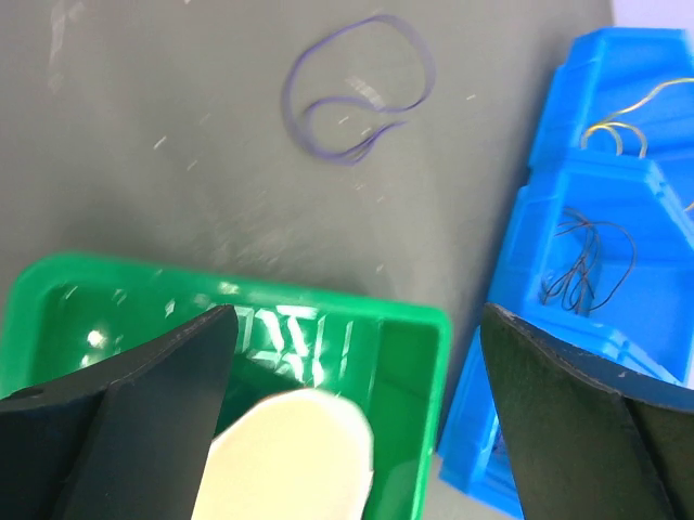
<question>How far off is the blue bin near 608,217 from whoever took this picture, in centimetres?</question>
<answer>43.4 centimetres</answer>
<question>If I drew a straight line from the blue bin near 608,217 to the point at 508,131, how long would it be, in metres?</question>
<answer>0.138 metres</answer>
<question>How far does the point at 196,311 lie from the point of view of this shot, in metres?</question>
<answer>0.253 metres</answer>
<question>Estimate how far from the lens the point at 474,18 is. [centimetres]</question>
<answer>38.7 centimetres</answer>
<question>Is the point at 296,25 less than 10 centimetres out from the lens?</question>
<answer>No</answer>
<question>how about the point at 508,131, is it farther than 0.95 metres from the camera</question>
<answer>No</answer>
